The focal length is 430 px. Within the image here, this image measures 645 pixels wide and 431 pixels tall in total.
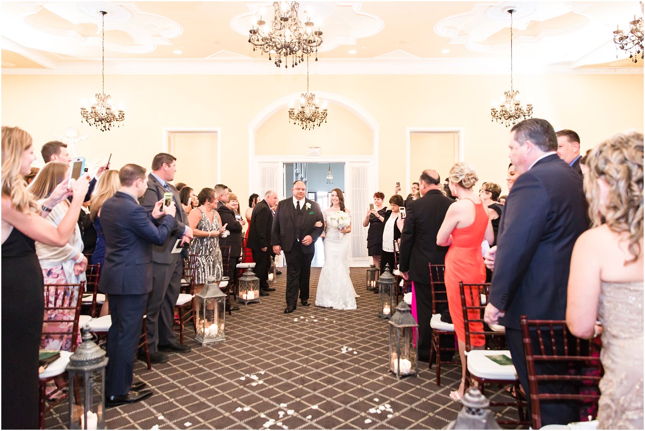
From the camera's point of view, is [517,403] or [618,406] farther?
[517,403]

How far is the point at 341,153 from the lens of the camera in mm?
11609

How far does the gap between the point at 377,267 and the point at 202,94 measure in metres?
5.96

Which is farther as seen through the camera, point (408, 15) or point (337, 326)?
point (408, 15)

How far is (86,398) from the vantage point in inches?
102

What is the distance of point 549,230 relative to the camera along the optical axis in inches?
86.2

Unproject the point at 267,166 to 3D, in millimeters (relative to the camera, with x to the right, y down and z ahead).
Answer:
(-1442, -1297, 11227)

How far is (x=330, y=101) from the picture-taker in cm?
1064

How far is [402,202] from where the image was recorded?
7.07 m

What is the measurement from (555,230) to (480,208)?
4.12 ft

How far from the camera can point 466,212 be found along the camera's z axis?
3.36 metres

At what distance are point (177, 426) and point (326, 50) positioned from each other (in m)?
8.58

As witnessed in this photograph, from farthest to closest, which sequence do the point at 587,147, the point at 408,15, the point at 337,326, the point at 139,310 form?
the point at 587,147, the point at 408,15, the point at 337,326, the point at 139,310

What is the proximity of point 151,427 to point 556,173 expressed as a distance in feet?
9.63

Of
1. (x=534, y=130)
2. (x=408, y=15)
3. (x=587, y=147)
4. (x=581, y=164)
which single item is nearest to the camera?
(x=534, y=130)

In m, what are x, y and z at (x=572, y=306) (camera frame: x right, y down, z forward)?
(0.95, 0.34, 1.62)

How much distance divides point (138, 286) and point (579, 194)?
2.94 m

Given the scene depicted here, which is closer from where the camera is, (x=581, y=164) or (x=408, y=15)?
(x=581, y=164)

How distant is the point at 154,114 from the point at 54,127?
7.91ft

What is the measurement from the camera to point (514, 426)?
2850 mm

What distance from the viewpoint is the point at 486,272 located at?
4941mm

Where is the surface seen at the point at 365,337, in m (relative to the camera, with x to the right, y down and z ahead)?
(0.49, 1.41, 4.96)

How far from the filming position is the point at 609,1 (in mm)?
7383
